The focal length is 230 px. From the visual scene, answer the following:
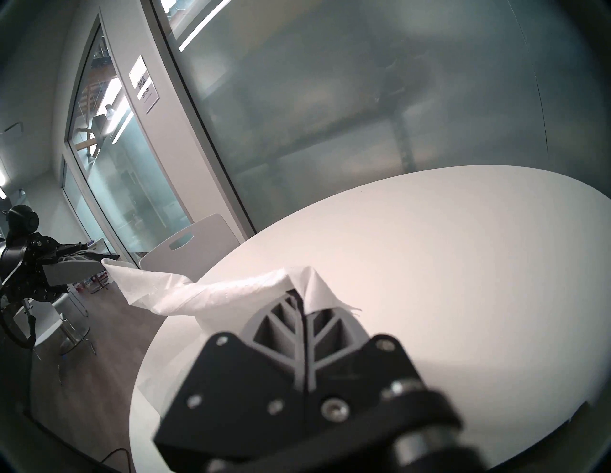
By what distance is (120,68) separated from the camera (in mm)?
1204

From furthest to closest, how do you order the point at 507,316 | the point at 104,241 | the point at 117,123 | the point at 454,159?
the point at 104,241
the point at 117,123
the point at 454,159
the point at 507,316

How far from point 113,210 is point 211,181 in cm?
274.2

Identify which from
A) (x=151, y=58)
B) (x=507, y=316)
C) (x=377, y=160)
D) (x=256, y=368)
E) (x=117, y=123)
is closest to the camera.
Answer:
(x=256, y=368)

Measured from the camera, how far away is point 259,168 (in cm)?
120.0

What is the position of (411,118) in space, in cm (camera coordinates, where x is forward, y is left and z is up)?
(73.5, -37.2, 38.9)

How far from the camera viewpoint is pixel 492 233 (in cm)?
34.9

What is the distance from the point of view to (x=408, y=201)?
0.578 metres

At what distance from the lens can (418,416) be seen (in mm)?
49

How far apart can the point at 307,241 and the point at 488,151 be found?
64.0 centimetres

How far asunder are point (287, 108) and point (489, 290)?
0.962 m

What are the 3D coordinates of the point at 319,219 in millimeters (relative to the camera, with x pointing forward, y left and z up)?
(701, -55, 43)

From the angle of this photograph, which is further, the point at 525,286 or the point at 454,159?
the point at 454,159

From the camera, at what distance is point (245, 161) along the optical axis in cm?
121.9

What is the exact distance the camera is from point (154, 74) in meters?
1.091

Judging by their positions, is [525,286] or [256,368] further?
[525,286]

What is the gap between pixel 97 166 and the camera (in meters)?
2.504

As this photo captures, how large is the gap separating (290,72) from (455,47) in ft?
1.944

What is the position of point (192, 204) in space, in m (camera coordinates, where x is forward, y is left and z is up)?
(1.568, 0.761, 0.202)

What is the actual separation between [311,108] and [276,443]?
3.331 ft

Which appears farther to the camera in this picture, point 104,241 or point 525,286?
point 104,241

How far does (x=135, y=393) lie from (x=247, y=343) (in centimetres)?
41.0

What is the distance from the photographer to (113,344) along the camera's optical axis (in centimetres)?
208.6
